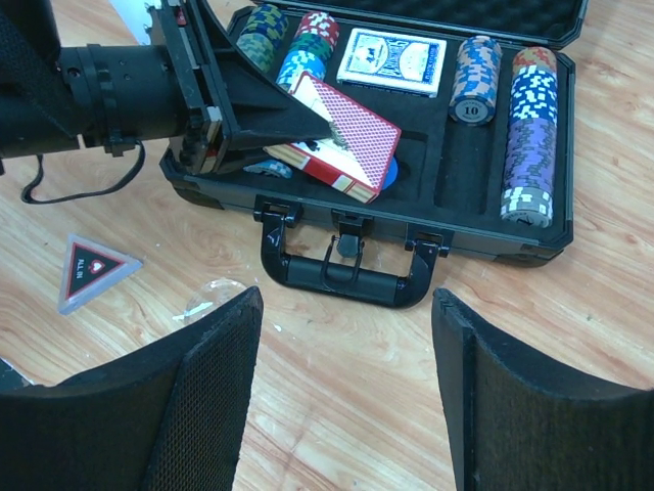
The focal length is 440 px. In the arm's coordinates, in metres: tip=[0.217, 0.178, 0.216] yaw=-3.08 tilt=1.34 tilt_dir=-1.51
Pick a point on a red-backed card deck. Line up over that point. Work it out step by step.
Red-backed card deck: at (346, 159)
Spot straight below the gripper: (355, 391)
Error right in the image ≈ -0.008 m
Error up in the image ≈ 0.152 m
Image right, in the arm's axes = (cos(yaw), sin(yaw)) = (cos(-3.08), sin(-3.08)) = (-0.998, -0.062)
Image up, in the arm's axes = (-sin(yaw), cos(yaw)) = (0.062, -0.998)
Move = error right * image right + error up * image up = -0.008 * (-0.998, -0.062) + 0.152 * (0.062, -0.998) = (0.017, -0.151) m
Target = tip + move = (0.217, 0.178) + (0.017, -0.151) = (0.234, 0.027) m
Distance to move = sqrt(0.017^2 + (-0.151)^2) = 0.152 m
Lined up to begin with (within 0.02 m)? 0.152 >= 0.02, so no
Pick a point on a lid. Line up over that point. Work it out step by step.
Lid: at (540, 23)
Spot straight below the gripper: (355, 391)
Error right in the image ≈ 0.175 m
Error up in the image ≈ 0.333 m
Image right, in the arm's axes = (cos(yaw), sin(yaw)) = (cos(-3.08), sin(-3.08)) = (-0.998, -0.062)
Image up, in the arm's axes = (-sin(yaw), cos(yaw)) = (0.062, -0.998)
Move = error right * image right + error up * image up = 0.175 * (-0.998, -0.062) + 0.333 * (0.062, -0.998) = (-0.154, -0.343) m
Target = tip + move = (0.217, 0.178) + (-0.154, -0.343) = (0.063, -0.165) m
Distance to move = sqrt((-0.154)^2 + (-0.343)^2) = 0.376 m
Lined up to begin with (within 0.02 m)? 0.376 >= 0.02, so no
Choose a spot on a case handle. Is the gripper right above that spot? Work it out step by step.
Case handle: at (323, 276)
Spot straight below the gripper: (355, 391)
Error right in the image ≈ -0.026 m
Error up in the image ≈ 0.082 m
Image right, in the arm's axes = (cos(yaw), sin(yaw)) = (cos(-3.08), sin(-3.08)) = (-0.998, -0.062)
Image up, in the arm's axes = (-sin(yaw), cos(yaw)) = (0.062, -0.998)
Move = error right * image right + error up * image up = -0.026 * (-0.998, -0.062) + 0.082 * (0.062, -0.998) = (0.031, -0.080) m
Target = tip + move = (0.217, 0.178) + (0.031, -0.080) = (0.248, 0.098) m
Distance to move = sqrt(0.031^2 + (-0.080)^2) = 0.086 m
Lined up (within 0.02 m)? 0.086 >= 0.02, so no
